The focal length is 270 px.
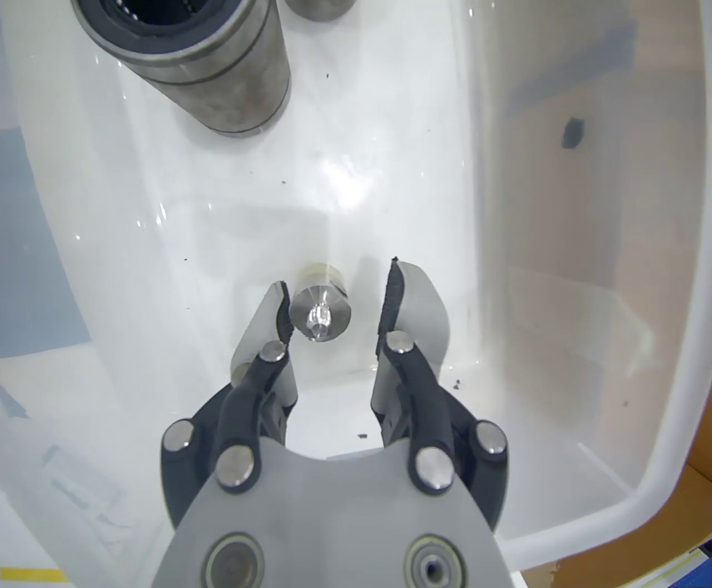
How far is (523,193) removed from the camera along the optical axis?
116 mm

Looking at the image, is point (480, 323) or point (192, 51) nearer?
point (192, 51)

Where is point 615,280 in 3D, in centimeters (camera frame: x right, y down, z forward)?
(8.9, 0.0, 8.2)

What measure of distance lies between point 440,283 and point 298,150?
0.348 feet

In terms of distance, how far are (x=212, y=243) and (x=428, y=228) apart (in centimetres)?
11.7

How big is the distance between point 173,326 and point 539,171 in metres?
0.196

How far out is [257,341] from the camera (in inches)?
3.78

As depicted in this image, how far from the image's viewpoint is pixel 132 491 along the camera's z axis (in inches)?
6.98

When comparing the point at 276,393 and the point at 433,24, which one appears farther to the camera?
the point at 433,24

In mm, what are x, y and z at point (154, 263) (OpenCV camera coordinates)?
(-103, -10, 140)

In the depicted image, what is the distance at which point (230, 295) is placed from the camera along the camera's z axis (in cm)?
14.8

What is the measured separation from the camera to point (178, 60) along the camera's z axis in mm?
64

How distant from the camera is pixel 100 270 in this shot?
0.138 m

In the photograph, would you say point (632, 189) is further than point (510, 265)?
No

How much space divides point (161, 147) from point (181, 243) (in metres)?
0.048

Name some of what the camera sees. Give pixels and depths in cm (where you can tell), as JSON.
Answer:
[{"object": "large bearing sleeve", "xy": [222, 72], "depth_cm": 7.4}, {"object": "small metal stud", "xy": [322, 315]}]

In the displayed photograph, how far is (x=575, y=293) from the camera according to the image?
9.9 cm

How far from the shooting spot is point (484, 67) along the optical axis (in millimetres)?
122
